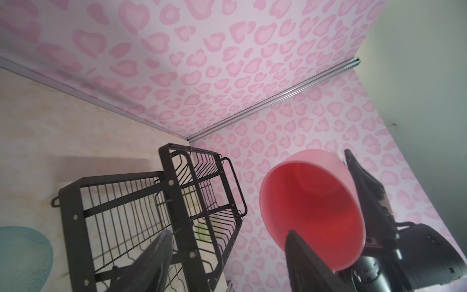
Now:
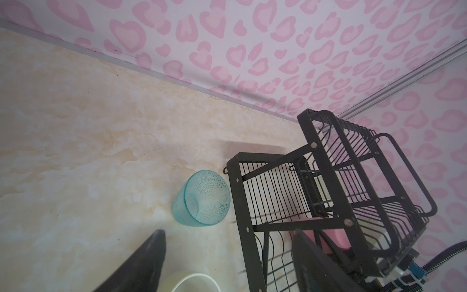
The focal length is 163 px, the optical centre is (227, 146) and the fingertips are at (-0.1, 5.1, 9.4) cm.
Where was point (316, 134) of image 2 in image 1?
[173, 171]
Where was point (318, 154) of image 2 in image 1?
[174, 191]
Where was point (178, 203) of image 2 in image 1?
out of view
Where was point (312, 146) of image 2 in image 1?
[169, 183]
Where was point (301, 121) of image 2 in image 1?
[162, 154]
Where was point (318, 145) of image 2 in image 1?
[174, 182]
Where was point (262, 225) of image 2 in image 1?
[107, 273]
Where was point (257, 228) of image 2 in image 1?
[100, 276]
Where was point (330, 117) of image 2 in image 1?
[186, 156]
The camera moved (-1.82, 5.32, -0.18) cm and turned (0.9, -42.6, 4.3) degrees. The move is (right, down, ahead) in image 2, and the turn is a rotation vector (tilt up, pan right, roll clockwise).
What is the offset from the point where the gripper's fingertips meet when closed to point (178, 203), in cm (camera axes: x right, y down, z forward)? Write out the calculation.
Same point in image 1: out of view, so can't triangulate
Estimated depth ≈ 26.0 cm
Right of the camera ≈ -7.7 cm
Down from the camera ≈ 8.6 cm
From the fingertips = (right, down, depth) - fingertips = (-7.7, 8.6, 26.0) - (-0.1, 5.1, 9.4) = (-7.6, 3.5, 16.6) cm
Between the fingers? no
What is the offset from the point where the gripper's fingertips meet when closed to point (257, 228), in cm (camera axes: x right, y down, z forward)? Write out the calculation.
Same point in image 1: (100, 276)
Lens distortion: small
With the camera's turn undone = (100, 276) rotated by (-0.9, 42.6, -4.3) degrees = (248, 257)
Parallax in y = 257 - 228 = 29 px
Pixels from centre = 257 - 146 = 111 px
Depth = (focal length · move down - pixels from centre · move ahead) / parallax = (163 · 5.32 - 111 · (-0.18)) / 29 = (867.16 - (-19.98)) / 29 = 887.14 / 29 = 30.6 cm
Right of the camera ≈ 5.6 cm
Down from the camera ≈ 14.4 cm
From the fingertips = (right, down, depth) - fingertips = (5.6, 14.4, 30.6) - (-0.1, 5.1, 9.4) = (5.7, 9.3, 21.2) cm
Between the fingers? no
